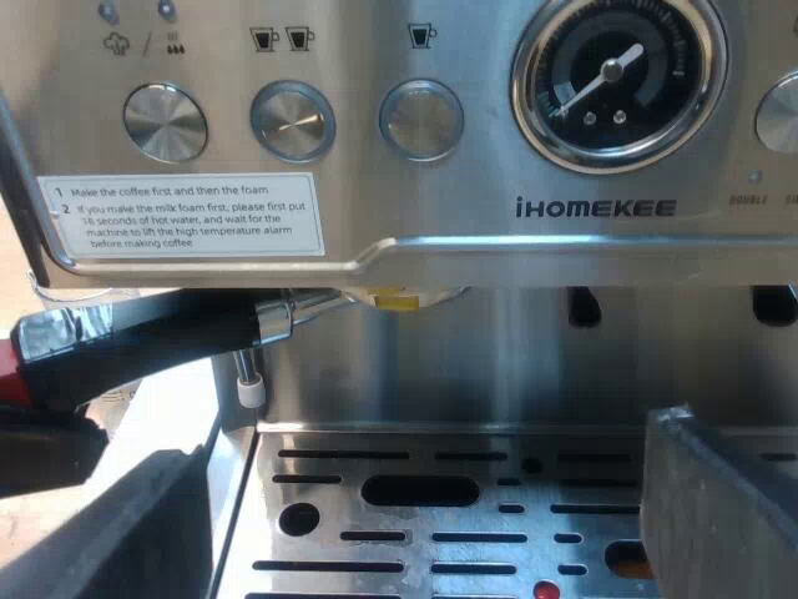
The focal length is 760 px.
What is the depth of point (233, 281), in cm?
21.1
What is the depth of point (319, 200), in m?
0.194
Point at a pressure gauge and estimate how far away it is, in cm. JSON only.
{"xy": [612, 75], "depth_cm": 17.3}
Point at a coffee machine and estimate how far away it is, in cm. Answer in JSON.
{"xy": [413, 257], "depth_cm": 20.4}
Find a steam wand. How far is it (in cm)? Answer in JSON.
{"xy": [249, 374], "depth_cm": 37.6}
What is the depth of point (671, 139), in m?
0.181
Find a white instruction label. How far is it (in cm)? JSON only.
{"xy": [187, 216], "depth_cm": 19.9}
